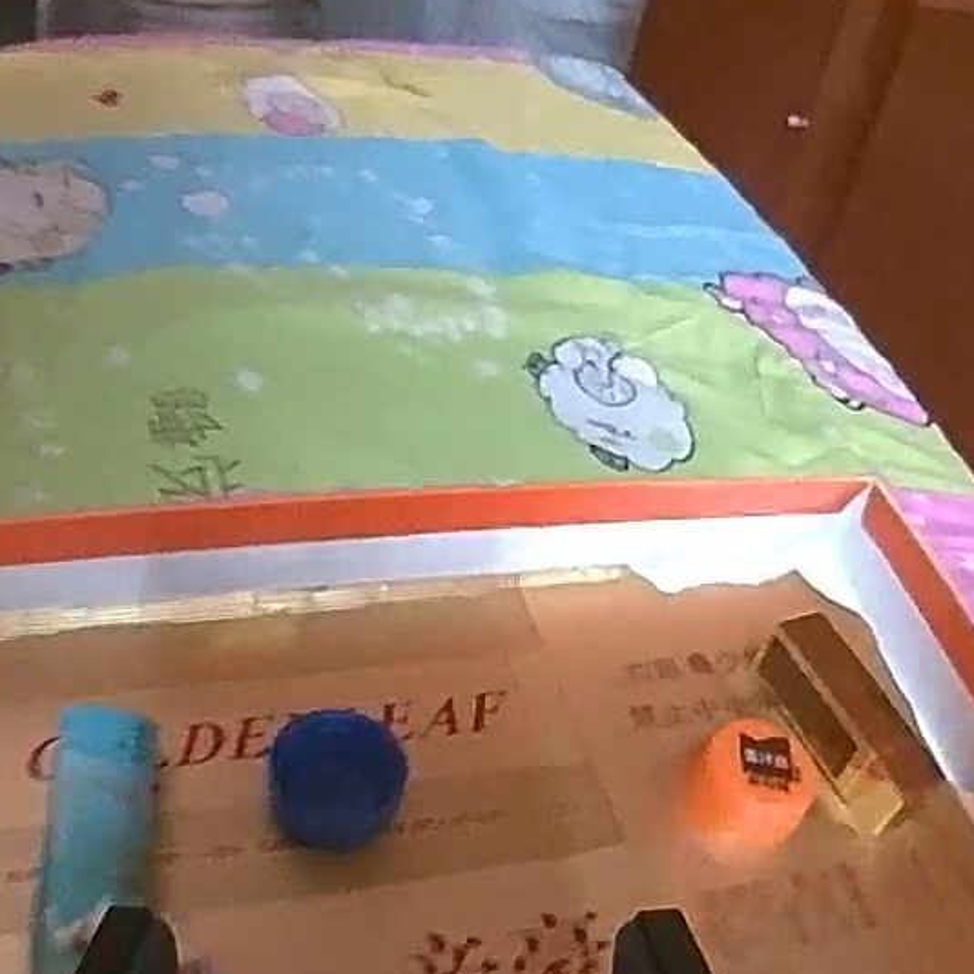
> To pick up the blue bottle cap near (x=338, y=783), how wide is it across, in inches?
Approx. 1.2 in
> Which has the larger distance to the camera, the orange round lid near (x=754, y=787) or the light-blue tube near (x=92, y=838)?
The orange round lid
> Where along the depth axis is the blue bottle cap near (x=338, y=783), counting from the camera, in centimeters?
Approx. 23.8 cm
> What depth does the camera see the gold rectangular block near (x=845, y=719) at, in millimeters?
Approx. 268 mm
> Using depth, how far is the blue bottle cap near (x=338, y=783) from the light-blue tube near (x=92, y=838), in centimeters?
Approx. 5.3 cm
